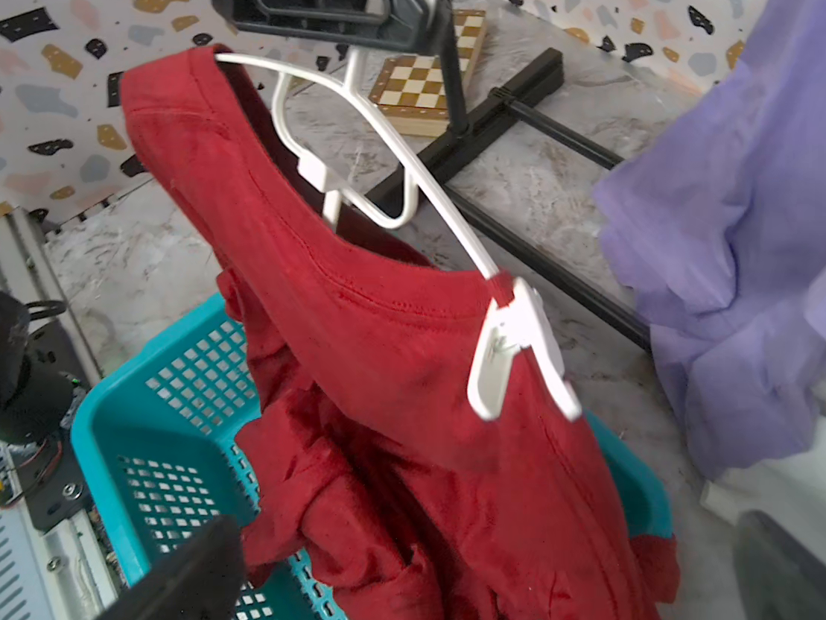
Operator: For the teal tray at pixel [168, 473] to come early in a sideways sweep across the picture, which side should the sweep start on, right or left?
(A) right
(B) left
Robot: B
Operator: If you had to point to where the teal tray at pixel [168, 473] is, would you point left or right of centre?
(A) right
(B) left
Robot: B
